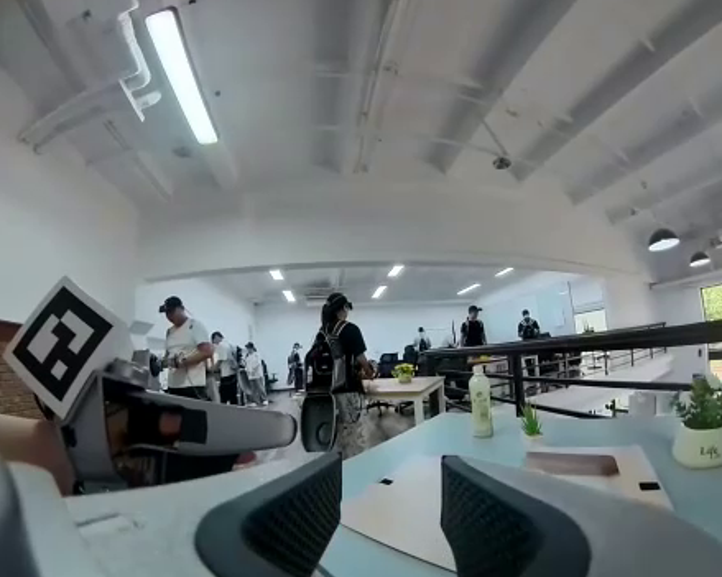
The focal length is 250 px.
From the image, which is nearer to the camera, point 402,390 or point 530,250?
point 402,390

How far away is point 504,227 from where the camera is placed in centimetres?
350.2

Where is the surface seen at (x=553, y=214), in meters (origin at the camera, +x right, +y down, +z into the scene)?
(3.436, -1.505, 3.794)

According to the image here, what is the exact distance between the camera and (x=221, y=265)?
2822 mm

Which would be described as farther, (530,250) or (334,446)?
(530,250)

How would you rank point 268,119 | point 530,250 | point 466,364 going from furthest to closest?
point 530,250 > point 466,364 > point 268,119

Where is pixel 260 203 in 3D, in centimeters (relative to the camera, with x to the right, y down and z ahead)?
(-127.7, -110.9, 312.2)

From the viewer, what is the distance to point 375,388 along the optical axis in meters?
1.912

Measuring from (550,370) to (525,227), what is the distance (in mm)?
2506

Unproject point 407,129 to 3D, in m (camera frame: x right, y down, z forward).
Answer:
(0.518, -1.992, 2.880)

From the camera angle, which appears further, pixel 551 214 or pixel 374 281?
pixel 374 281

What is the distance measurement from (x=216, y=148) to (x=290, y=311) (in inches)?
147.86

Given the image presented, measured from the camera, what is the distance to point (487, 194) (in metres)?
3.638

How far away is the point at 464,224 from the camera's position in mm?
3393

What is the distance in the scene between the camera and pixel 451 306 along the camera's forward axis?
5.434m

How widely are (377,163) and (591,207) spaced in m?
4.555

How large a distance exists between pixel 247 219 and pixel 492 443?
3.324 metres

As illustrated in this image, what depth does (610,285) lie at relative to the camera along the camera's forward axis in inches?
153.62

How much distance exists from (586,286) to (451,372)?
177.95 inches

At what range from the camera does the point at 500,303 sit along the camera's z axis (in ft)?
17.438

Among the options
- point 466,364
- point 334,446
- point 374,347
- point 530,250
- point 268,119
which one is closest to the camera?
point 334,446

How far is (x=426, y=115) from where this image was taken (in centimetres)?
268.9

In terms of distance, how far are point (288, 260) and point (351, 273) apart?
8.486 ft
